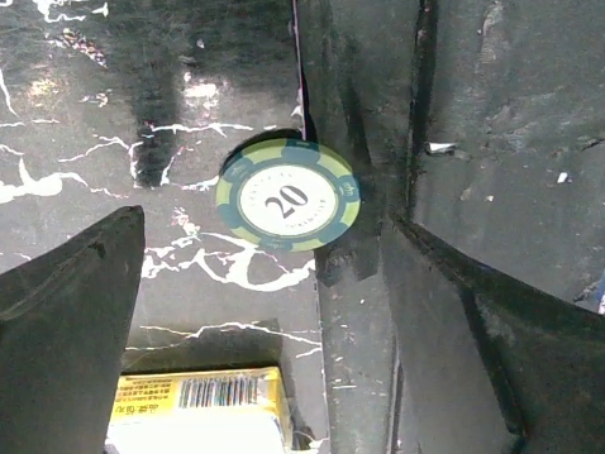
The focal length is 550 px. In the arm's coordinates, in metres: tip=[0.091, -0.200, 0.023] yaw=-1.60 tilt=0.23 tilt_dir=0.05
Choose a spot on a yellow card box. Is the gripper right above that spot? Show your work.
Yellow card box: at (217, 412)
Where the gripper would land: (260, 206)
Gap right in the image: about -0.015 m
Gap up in the image: about -0.088 m
Image right, in the arm's axes = (cos(yaw), sin(yaw)) = (cos(-1.60), sin(-1.60)) = (-0.029, -1.000)
Image up, in the arm's axes = (-sin(yaw), cos(yaw)) = (1.000, -0.029)
Move = gap right * image right + gap up * image up = -0.015 * (-0.029, -1.000) + (-0.088) * (1.000, -0.029) = (-0.088, 0.018) m
New position = tip + move = (0.091, -0.200) + (-0.088, 0.018) = (0.003, -0.182) m
Length of the move = sqrt((-0.088)^2 + 0.018^2) = 0.090 m
Lined up (within 0.02 m)? 0.090 >= 0.02, so no
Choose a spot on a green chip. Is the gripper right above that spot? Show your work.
Green chip: at (287, 191)
Where the gripper would land: (260, 206)
Gap right in the image: about 0.008 m
Gap up in the image: about 0.005 m
Image right, in the arm's axes = (cos(yaw), sin(yaw)) = (cos(-1.60), sin(-1.60)) = (-0.029, -1.000)
Image up, in the arm's axes = (-sin(yaw), cos(yaw)) = (1.000, -0.029)
Move = gap right * image right + gap up * image up = 0.008 * (-0.029, -1.000) + 0.005 * (1.000, -0.029) = (0.005, -0.008) m
New position = tip + move = (0.091, -0.200) + (0.005, -0.008) = (0.096, -0.208) m
Length of the move = sqrt(0.005^2 + (-0.008)^2) = 0.009 m
Lined up (within 0.02 m)? 0.009 < 0.02, so yes
